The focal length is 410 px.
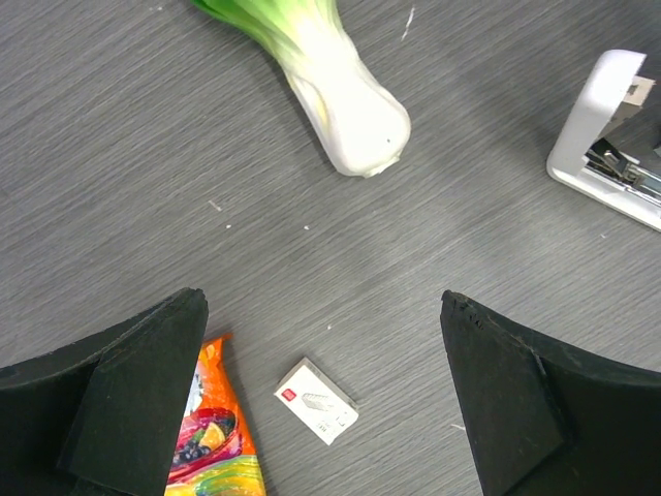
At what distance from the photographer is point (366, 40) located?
11.11 inches

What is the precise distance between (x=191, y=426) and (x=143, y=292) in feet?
0.328

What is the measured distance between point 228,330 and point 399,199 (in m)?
0.154

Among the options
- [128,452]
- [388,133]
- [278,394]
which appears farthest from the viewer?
[278,394]

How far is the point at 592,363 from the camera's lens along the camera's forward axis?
0.081m

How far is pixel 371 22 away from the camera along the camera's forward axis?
282mm

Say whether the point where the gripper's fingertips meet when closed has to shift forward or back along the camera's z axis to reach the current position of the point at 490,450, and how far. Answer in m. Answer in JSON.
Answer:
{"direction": "back", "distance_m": 0.044}

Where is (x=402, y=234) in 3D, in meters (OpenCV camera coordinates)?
(0.050, -0.011, 0.287)

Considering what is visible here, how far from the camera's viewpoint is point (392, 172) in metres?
0.285

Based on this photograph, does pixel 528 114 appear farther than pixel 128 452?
Yes

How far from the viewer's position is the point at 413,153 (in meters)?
0.284

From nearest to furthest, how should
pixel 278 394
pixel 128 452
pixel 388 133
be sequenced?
pixel 128 452 → pixel 388 133 → pixel 278 394

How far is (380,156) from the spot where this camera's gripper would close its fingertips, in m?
0.115

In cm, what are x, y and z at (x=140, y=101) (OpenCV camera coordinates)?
(-13.6, -10.6, 28.8)

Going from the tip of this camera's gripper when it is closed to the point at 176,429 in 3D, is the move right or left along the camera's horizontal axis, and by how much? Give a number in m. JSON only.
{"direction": "left", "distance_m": 0.043}

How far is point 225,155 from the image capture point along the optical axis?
0.288 m

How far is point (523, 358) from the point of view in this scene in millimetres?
88

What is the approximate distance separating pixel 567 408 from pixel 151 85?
31.1cm

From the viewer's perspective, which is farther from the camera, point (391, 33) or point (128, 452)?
point (391, 33)

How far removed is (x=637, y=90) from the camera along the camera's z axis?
0.176 m

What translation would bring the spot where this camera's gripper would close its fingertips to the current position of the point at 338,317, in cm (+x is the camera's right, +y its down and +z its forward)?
(0.8, 3.0, 14.1)

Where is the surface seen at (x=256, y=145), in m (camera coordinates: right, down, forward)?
(-0.053, -0.074, 0.287)

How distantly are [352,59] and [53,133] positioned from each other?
22.2 centimetres

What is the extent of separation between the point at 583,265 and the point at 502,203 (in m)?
0.072

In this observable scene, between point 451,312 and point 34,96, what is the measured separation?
12.79 inches

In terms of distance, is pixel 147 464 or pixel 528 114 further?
pixel 528 114

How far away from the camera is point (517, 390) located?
0.295 feet
